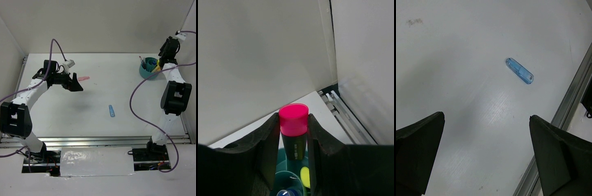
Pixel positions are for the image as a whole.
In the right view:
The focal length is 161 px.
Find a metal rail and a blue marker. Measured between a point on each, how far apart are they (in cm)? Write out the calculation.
Metal rail: pixel (574, 93), depth ≈ 51.4 cm
Blue marker: pixel (519, 71), depth ≈ 38.1 cm
Difference in the image plane ≈ 20.5 cm
Depth difference = 51.4 - 38.1 = 13.3 cm
Straight-line distance = sqrt(difference in the image plane^2 + depth difference^2) = sqrt(20.5^2 + 13.3^2) = 24.4 cm
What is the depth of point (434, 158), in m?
0.128
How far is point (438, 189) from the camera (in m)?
0.279
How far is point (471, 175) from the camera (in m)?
0.313
